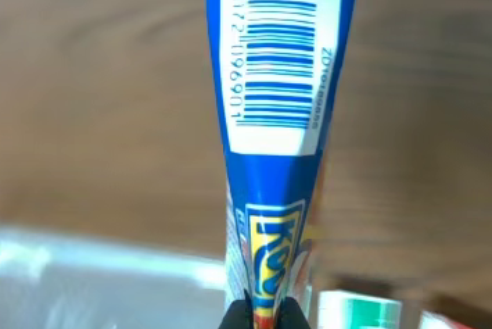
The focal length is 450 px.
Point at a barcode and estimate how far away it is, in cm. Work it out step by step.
Location: (277, 39)
Opposite edges: (240, 37), (315, 40)
Apparent span = sqrt((315 - 240)^2 + (40 - 37)^2) = 75 px
True span: about 1.3 cm
Depth = focal length * true span / apparent span = 450 * 1.3 / 75 = 7.8 cm
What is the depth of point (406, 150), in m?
0.406
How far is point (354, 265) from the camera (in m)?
0.385
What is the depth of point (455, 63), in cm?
42.1
